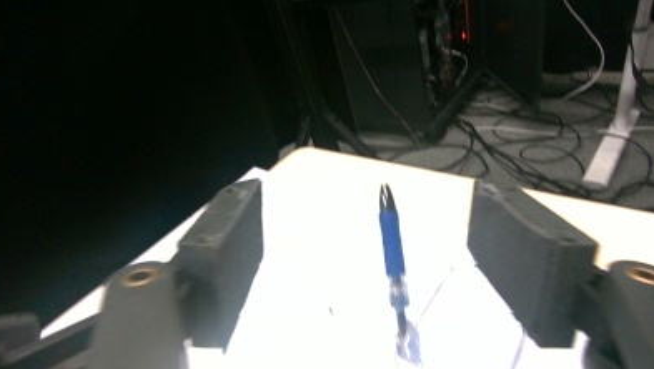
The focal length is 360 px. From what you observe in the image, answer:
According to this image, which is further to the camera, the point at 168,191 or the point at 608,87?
the point at 608,87

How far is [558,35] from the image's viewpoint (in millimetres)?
1545

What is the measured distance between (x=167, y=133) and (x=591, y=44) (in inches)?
67.86

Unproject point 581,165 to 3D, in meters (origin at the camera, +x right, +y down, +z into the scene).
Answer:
(0.890, -0.067, 1.239)

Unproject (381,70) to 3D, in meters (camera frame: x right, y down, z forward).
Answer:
(0.224, -0.464, 1.462)

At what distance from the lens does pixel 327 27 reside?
1.337 metres

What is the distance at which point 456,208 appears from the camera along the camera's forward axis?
392mm

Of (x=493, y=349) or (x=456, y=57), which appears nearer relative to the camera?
(x=493, y=349)

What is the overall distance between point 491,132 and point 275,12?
101.4 cm

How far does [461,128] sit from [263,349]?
5.086ft

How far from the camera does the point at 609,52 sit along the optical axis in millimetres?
1478

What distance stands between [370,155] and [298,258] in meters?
1.150

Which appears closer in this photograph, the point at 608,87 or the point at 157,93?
the point at 157,93

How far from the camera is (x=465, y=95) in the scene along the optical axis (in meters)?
1.721

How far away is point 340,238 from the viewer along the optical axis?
37.7cm

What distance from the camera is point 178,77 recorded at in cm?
116.9

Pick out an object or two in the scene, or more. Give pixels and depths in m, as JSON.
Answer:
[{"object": "blue pen", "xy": [390, 250], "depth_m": 0.202}]

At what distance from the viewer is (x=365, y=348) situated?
27.3 cm
